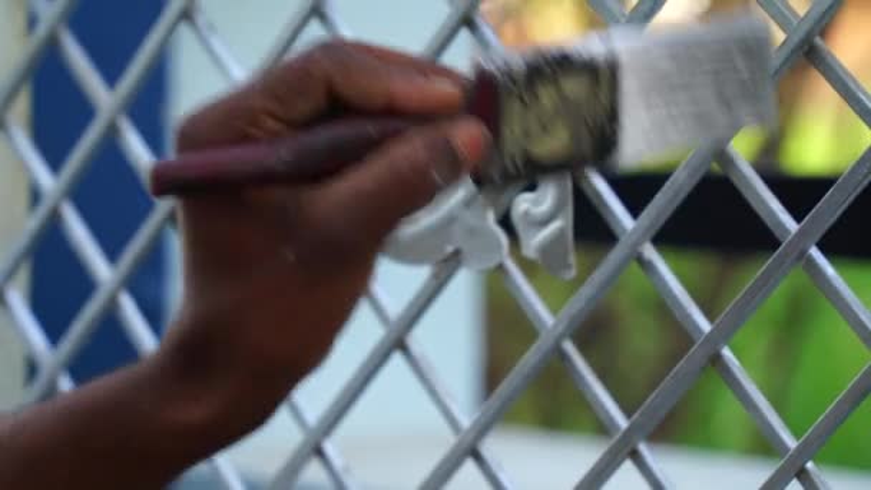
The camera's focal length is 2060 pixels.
the paintbrush bristles grasp width:
4.3 cm.
the paintbrush_width:
4.3 cm.
lens-to-purple paintbrush handle distance:
67.7 cm.
the paintbrush long side:
22.0 cm.
